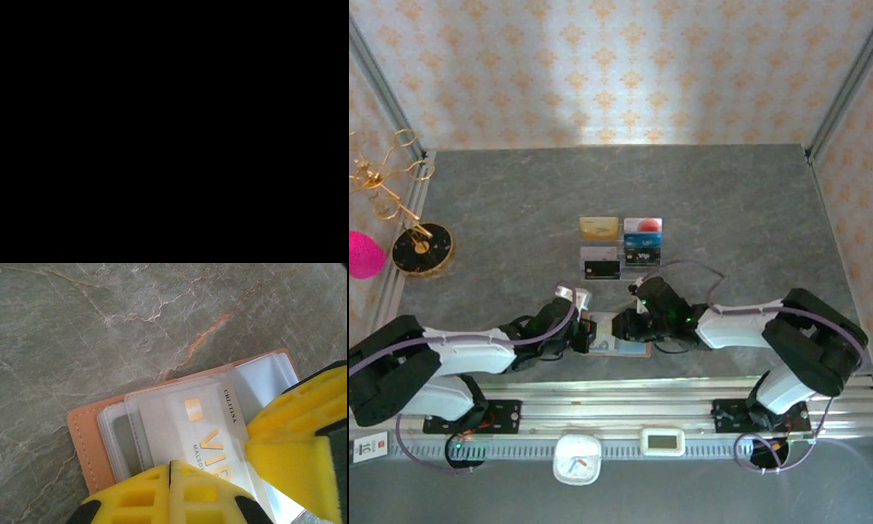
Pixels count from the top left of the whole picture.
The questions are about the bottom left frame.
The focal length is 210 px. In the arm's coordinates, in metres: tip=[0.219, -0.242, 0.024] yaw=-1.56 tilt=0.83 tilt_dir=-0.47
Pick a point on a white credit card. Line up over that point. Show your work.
White credit card: at (190, 426)
Where the gripper would land: (160, 470)
Error right in the image ≈ 0.010 m
Error up in the image ≈ 0.020 m
Image right, in the arm's axes = (cos(yaw), sin(yaw)) = (cos(-1.56), sin(-1.56)) = (0.011, -1.000)
Image up, in the arm's axes = (-sin(yaw), cos(yaw)) = (1.000, 0.011)
Move = error right × image right + error up × image up = 0.010 × (0.011, -1.000) + 0.020 × (1.000, 0.011) = (0.020, -0.010) m
New position = tip + move = (0.219, -0.242) + (0.020, -0.010) = (0.239, -0.252) m
Length of the move = √(0.020² + (-0.010)²) = 0.022 m
Already lined up (within 0.02 m)? 0.022 ≥ 0.02, so no
